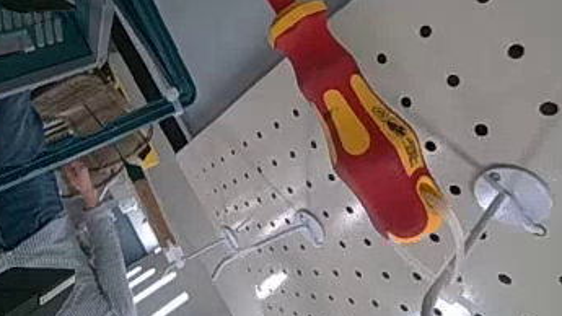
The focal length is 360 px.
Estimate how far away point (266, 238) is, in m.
0.397
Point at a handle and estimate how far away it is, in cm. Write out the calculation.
Location: (380, 165)
Endpoints: (279, 14), (431, 232)
Apparent size = sqrt((431 - 279)^2 + (232 - 14)^2) = 266 px
True size: about 9.7 cm
Depth = focal length * true size / apparent size = 360 * 9.7 / 266 = 13.1 cm
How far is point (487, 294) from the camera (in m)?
0.212
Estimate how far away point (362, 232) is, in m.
0.274
